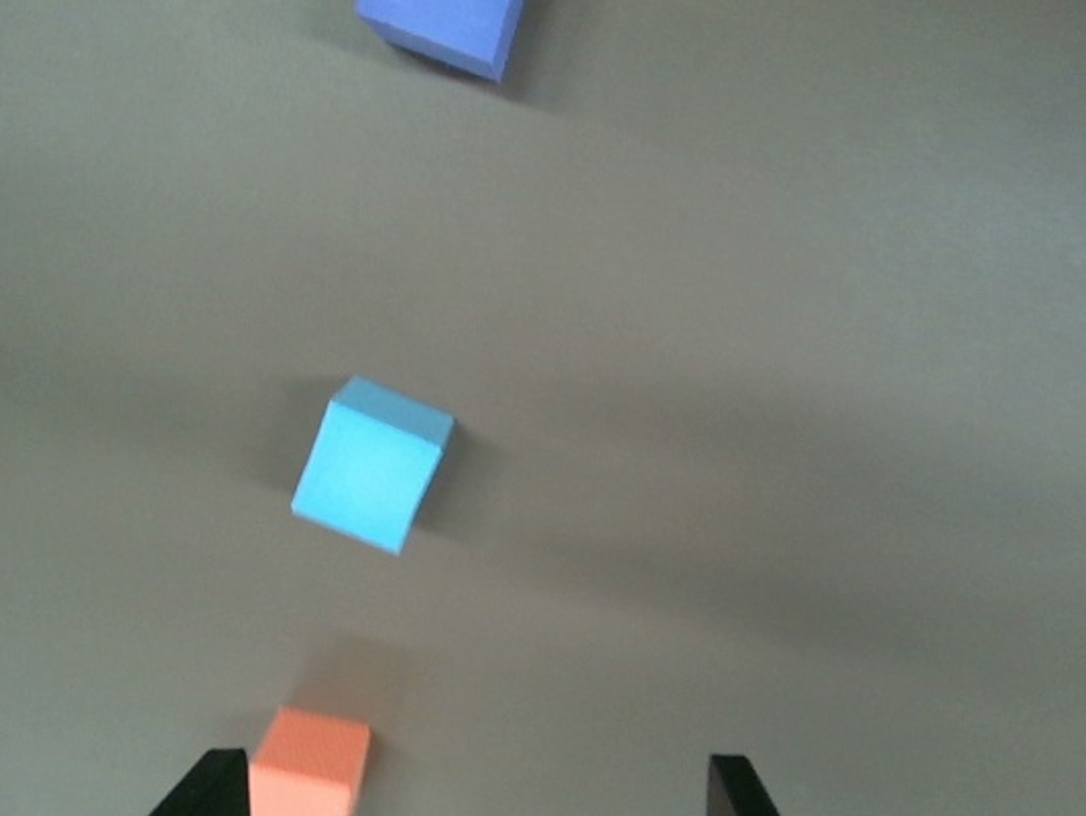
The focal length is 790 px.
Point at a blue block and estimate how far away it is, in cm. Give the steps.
Pixel: (377, 452)
Opposite edges: (316, 441), (427, 485)
Size in the image = sqrt((427 - 316)^2 + (485 - 441)^2) = 119 px
Physical size: about 5.9 cm
Distance from the camera = focal length * physical size / size in the image = 790 * 5.9 / 119 = 39.2 cm
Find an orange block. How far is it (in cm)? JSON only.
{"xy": [310, 762], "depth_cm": 47.5}
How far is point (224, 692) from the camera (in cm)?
50.6
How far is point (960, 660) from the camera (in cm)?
49.5
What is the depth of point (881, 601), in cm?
48.2
